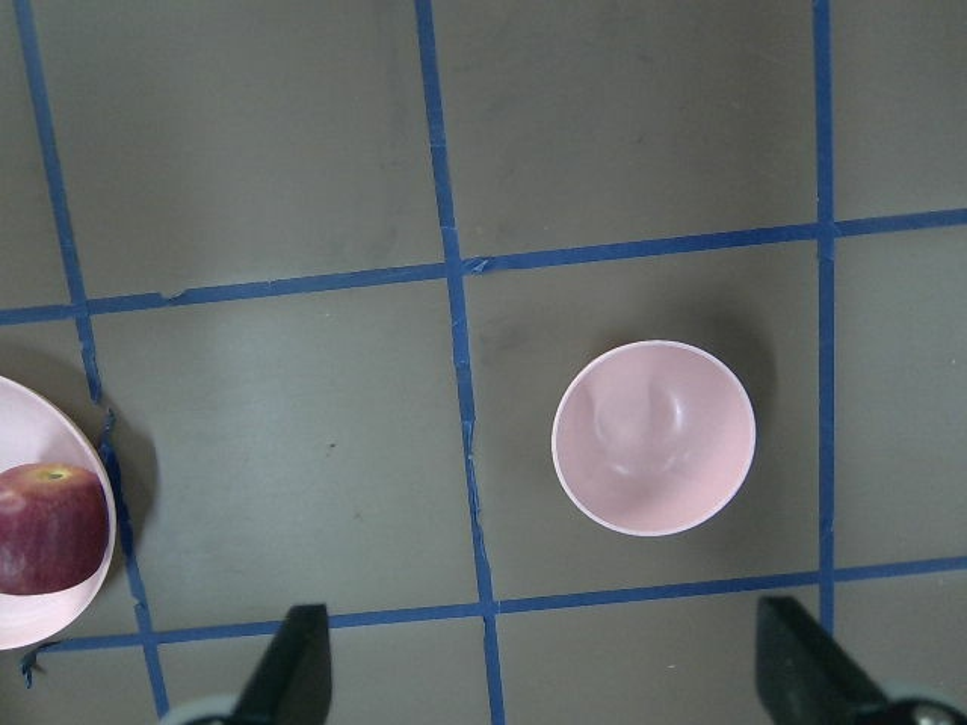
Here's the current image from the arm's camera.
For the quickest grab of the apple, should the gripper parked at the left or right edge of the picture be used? left
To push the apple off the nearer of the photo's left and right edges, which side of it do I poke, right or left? right
